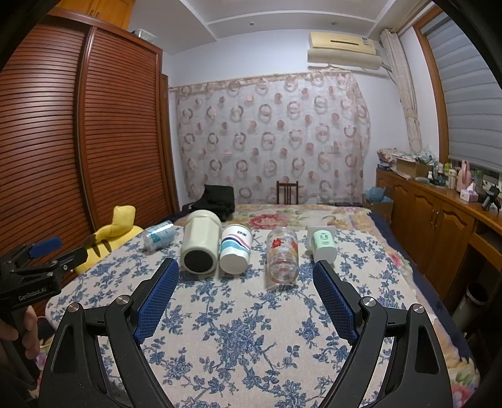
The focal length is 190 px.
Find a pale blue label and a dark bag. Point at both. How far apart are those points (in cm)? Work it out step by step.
Pale blue label: at (157, 234), depth ≈ 43.2 cm
Dark bag: at (218, 201), depth ≈ 137.8 cm
Offset across the image ≈ 11.6 cm
Depth offset = 137.8 - 43.2 = 94.6 cm
Straight-line distance = √(offset across the image² + depth offset²) = √(11.6² + 94.6²) = 95.3 cm
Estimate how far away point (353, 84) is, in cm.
159.6
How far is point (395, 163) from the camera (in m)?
1.463
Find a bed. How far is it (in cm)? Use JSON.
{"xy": [237, 317], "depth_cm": 24.6}
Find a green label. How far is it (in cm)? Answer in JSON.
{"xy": [323, 243], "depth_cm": 33.7}
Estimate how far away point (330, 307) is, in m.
0.083
